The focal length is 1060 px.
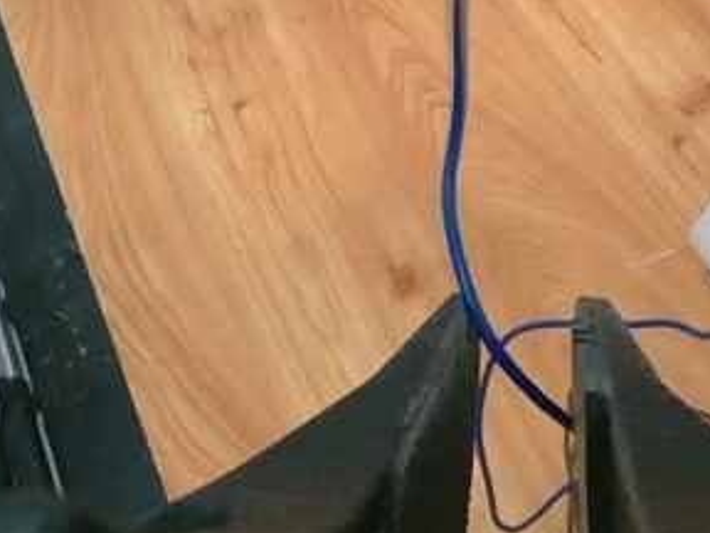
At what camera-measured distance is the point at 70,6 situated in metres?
0.579

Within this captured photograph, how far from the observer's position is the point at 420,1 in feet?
1.786

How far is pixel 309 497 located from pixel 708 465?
0.031m

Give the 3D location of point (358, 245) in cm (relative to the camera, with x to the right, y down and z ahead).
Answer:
(0.3, -0.9, 46.7)

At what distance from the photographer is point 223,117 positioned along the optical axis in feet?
1.705

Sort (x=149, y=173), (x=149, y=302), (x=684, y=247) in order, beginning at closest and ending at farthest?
(x=684, y=247), (x=149, y=302), (x=149, y=173)

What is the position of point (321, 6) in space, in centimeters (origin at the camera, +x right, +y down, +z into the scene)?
(-1.6, -13.4, 55.1)

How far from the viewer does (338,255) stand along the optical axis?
0.466 meters

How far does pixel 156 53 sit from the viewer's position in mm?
550

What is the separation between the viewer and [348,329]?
445 millimetres

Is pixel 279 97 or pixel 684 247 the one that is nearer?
pixel 684 247

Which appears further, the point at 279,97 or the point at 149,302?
the point at 279,97

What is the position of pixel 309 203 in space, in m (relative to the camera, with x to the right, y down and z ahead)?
(-0.018, -0.028, 0.483)

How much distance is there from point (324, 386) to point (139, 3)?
0.819 ft

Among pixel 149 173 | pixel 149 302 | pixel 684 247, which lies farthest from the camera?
pixel 149 173

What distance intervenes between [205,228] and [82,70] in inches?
4.88

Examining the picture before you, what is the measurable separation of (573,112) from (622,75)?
0.034 meters

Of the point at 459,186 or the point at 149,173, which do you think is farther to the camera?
the point at 149,173

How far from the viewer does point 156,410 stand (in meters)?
0.441

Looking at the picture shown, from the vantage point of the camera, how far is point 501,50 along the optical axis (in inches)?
20.37

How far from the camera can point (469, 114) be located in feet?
1.634

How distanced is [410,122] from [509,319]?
0.384 feet

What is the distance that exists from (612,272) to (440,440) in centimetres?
35.4
